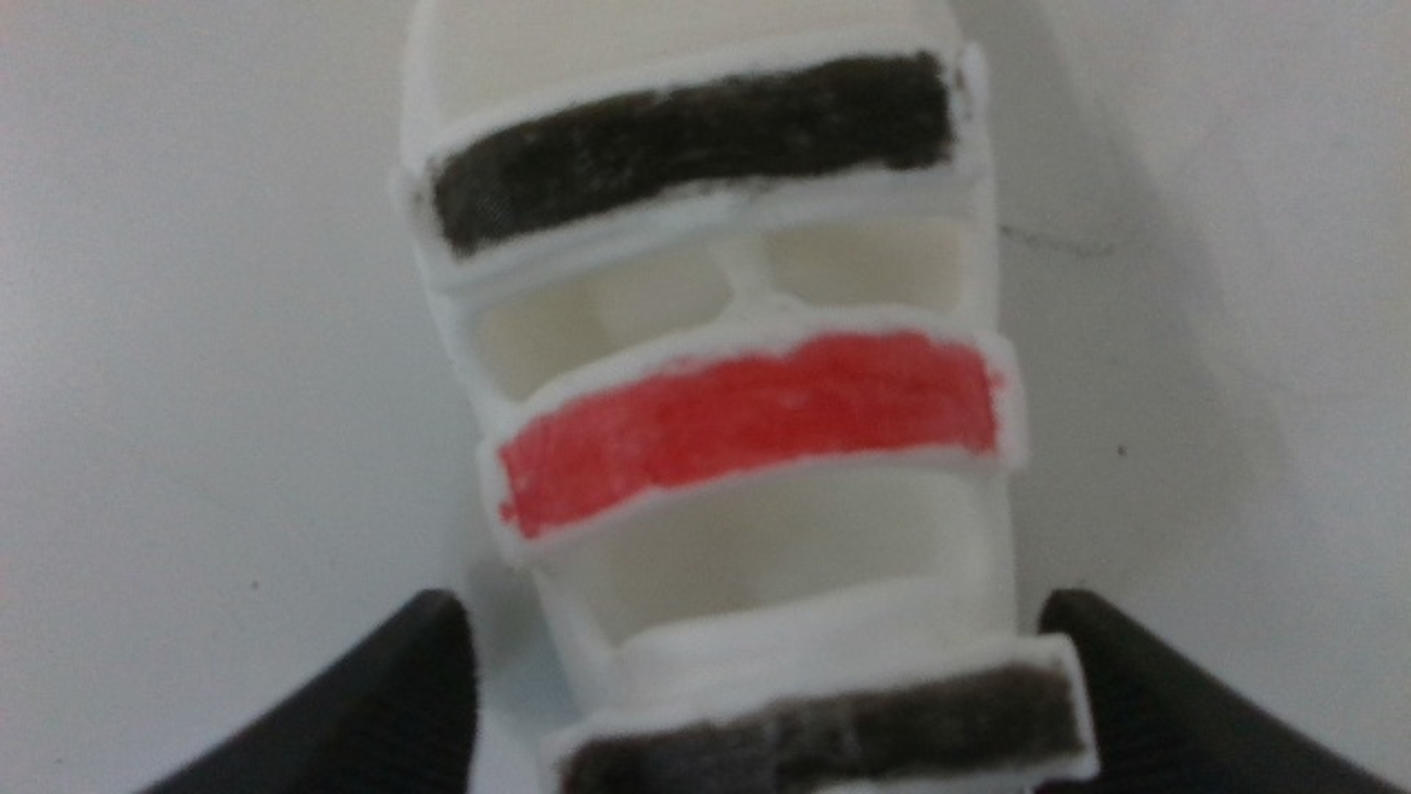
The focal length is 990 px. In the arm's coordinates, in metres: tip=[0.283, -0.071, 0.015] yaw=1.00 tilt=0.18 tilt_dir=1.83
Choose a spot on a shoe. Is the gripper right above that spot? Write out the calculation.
Shoe: pixel (728, 420)
Where the gripper would land: (740, 634)
Offset right in the image ≈ -0.007 m
Offset up in the image ≈ 0.039 m
Image right, in the arm's axes = (cos(yaw), sin(yaw)) = (cos(1.00), sin(1.00)) = (0.540, 0.841)
Image up, in the arm's axes = (-sin(yaw), cos(yaw)) = (-0.841, 0.540)
Move = offset right * image right + offset up * image up = -0.007 * (0.540, 0.841) + 0.039 * (-0.841, 0.540) = (-0.037, 0.015) m
New position = tip + move = (0.283, -0.071) + (-0.037, 0.015) = (0.246, -0.056) m
Distance to move = sqrt((-0.037)^2 + 0.015^2) = 0.040 m
Lined up (within 0.02 m)? 0.040 >= 0.02, so no
